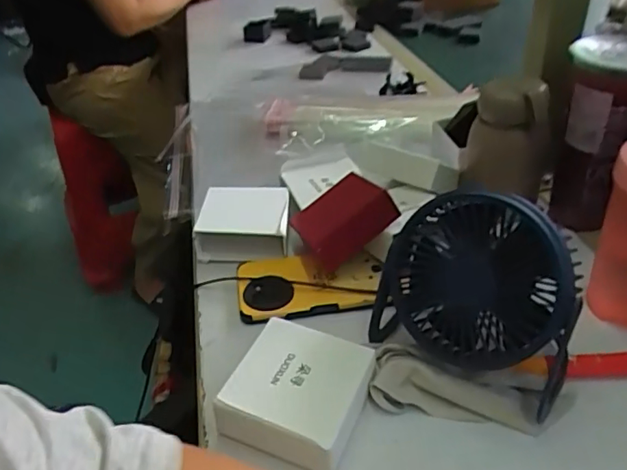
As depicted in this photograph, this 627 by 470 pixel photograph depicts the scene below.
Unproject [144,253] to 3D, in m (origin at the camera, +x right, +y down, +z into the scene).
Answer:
(-0.507, 0.055, 1.611)

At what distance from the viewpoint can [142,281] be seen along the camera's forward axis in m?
1.668

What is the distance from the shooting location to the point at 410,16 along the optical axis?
1.523 meters

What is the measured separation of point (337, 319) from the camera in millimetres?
512

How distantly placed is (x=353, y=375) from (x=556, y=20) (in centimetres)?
46.1

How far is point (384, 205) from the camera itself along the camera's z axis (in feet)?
1.687

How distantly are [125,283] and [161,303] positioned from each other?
0.436 ft

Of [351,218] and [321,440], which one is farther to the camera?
[351,218]

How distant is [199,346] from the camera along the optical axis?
1.548 feet

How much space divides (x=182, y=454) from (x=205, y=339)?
0.662 feet

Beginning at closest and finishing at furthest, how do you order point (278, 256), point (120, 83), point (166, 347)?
point (278, 256)
point (166, 347)
point (120, 83)

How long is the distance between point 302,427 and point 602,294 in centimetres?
29.0

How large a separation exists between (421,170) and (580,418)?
299 mm

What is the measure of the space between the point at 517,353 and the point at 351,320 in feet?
0.535

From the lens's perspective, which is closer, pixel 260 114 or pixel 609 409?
pixel 609 409

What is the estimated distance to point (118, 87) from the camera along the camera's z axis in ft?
4.379

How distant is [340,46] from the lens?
1340mm

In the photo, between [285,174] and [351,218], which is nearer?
[351,218]

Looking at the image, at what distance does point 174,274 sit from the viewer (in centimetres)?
157.2

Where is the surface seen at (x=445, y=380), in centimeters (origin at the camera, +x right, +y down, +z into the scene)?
(10.1, 11.2, 42.5)

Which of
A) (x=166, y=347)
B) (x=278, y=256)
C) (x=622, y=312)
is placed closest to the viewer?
(x=622, y=312)

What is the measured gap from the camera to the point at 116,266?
1664 millimetres

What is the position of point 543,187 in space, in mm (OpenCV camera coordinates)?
(276, -57, 670)
